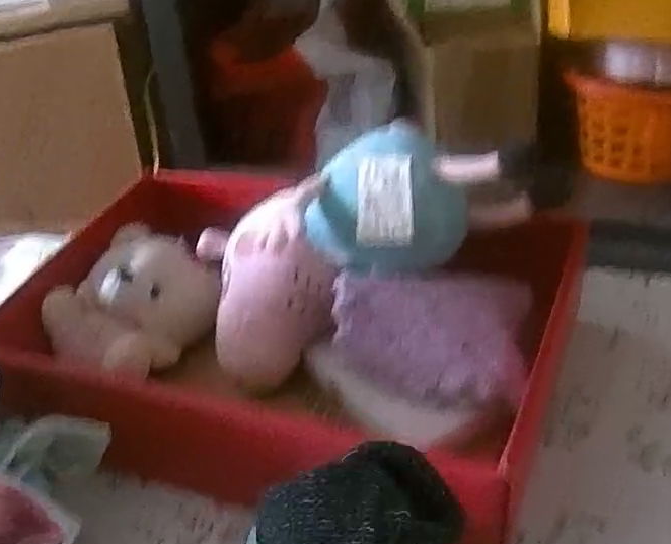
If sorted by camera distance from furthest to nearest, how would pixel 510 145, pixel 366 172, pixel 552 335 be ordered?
pixel 510 145 > pixel 366 172 > pixel 552 335

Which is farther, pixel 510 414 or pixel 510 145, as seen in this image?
pixel 510 145

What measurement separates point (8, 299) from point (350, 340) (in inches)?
7.32

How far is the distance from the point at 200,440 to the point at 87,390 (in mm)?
59

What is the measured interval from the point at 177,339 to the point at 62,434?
96 mm

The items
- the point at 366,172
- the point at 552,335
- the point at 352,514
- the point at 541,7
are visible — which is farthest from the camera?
the point at 541,7

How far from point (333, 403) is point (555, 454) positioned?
11.2 cm

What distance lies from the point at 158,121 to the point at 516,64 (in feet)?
1.242

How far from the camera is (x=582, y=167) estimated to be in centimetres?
82.7

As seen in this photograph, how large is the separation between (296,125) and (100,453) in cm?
54.4

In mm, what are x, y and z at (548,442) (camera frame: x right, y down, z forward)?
(103, 80, 347)

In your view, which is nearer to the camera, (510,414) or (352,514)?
(352,514)

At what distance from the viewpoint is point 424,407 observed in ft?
1.125

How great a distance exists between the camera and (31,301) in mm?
393

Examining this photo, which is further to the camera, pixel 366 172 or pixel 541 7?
pixel 541 7

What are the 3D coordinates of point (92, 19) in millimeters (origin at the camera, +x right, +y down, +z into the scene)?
(-241, -263, 712)

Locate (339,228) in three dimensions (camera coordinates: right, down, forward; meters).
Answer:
(0.002, -0.021, 0.358)

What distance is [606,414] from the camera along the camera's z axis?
1.172 ft

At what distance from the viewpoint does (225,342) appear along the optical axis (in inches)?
14.99

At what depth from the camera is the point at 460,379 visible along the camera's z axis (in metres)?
0.333

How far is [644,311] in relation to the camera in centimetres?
42.1

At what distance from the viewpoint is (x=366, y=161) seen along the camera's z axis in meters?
0.356

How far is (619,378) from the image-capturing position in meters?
0.378
